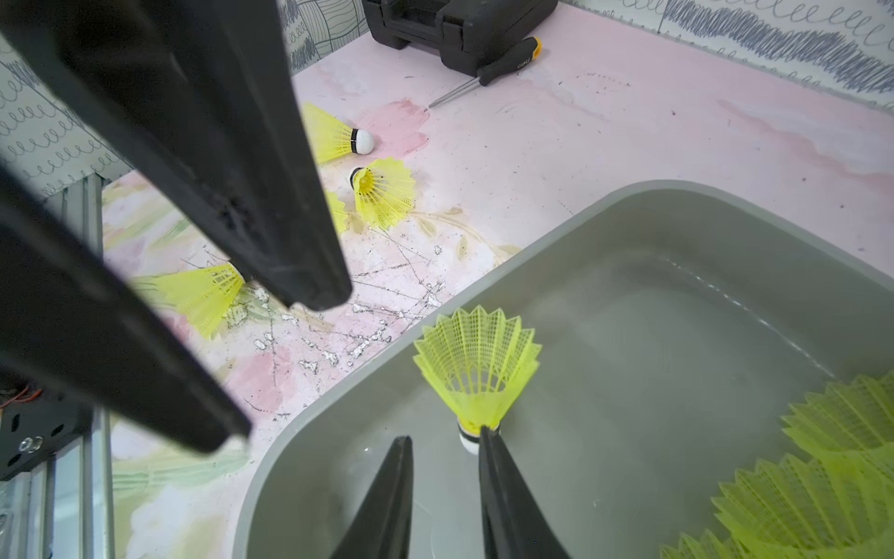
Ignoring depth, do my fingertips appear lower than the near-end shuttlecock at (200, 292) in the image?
yes
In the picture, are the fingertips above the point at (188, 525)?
yes
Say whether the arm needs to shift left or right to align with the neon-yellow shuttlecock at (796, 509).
right
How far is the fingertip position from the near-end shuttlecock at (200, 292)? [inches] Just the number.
11
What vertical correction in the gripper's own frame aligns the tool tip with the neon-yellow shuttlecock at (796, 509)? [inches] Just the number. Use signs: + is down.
3
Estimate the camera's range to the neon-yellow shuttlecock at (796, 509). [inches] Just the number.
6
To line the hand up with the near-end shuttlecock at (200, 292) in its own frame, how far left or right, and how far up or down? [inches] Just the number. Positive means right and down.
-9, 2
